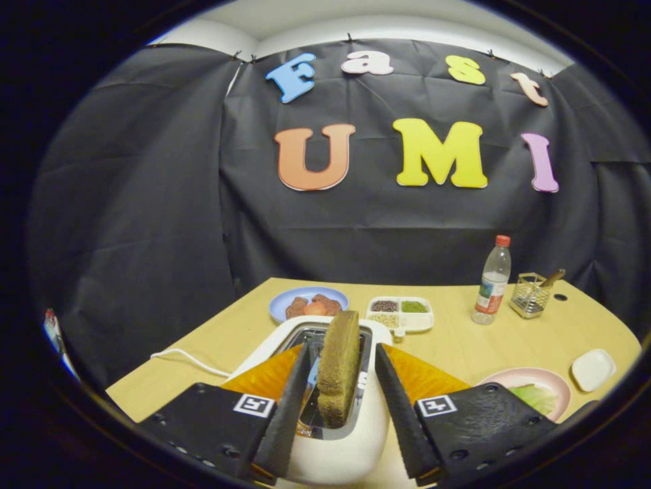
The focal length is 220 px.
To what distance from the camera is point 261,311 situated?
1.791ft

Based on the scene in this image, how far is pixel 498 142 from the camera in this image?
0.568 metres

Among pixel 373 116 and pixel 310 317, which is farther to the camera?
pixel 373 116

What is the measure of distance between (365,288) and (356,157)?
530 mm

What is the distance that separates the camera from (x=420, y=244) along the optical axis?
73.1 cm

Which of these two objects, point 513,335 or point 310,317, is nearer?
point 310,317

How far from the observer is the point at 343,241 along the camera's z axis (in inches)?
31.13

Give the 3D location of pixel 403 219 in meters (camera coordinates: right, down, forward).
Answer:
(0.274, -0.102, 0.733)

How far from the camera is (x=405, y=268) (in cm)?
76.0

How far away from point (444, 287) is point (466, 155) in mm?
567

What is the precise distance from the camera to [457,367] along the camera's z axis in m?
0.259

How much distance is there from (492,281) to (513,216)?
19.91 inches

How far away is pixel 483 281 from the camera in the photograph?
1.246 feet

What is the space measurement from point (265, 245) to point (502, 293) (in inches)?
31.68

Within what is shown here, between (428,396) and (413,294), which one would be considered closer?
(428,396)

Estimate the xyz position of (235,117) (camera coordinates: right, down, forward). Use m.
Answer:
(-0.400, -0.607, 0.706)

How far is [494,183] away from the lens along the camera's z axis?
2.017 ft
